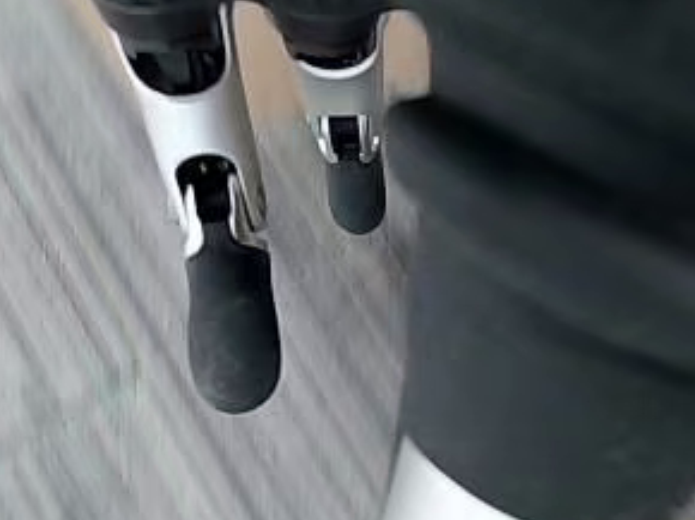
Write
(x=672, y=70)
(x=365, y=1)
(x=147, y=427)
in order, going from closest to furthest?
1. (x=672, y=70)
2. (x=365, y=1)
3. (x=147, y=427)

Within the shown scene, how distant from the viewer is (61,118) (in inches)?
28.05

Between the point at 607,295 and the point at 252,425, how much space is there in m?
0.580

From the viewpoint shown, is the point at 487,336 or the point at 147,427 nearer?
the point at 487,336

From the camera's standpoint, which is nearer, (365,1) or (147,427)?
(365,1)

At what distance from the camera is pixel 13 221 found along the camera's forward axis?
2.261 ft

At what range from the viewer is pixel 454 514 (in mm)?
59

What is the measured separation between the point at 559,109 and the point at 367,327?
0.573 meters

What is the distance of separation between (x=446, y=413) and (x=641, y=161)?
0.082ft

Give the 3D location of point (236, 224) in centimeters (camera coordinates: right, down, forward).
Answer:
(-2.1, -0.6, 14.9)

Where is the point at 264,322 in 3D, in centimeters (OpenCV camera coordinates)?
(-1.6, 1.2, 14.7)

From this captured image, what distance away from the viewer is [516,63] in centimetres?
5.3

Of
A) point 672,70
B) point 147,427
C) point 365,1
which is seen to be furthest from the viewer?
point 147,427

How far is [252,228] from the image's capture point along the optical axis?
15.2 cm

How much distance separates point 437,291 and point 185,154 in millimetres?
96

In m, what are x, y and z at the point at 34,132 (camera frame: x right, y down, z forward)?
(-0.269, -0.105, 0.711)

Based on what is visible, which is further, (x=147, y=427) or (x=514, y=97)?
(x=147, y=427)

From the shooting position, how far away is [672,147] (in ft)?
0.167

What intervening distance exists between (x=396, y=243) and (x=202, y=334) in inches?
19.79

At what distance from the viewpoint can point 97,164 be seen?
0.695 meters

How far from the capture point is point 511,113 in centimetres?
5.5

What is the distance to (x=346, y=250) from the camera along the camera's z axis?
2.109 feet

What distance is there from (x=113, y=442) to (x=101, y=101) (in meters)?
0.298
